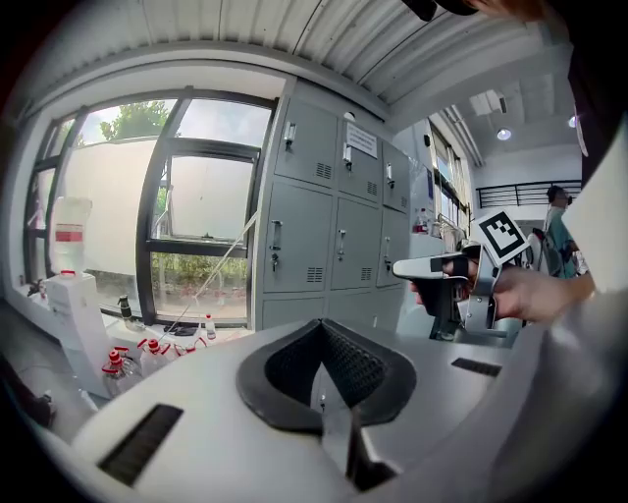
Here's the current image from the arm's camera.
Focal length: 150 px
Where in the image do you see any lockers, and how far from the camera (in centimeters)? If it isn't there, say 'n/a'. (x=342, y=211), 66.0 cm
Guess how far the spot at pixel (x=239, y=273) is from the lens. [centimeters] 119.0 cm
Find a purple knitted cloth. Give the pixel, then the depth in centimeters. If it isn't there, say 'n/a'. n/a
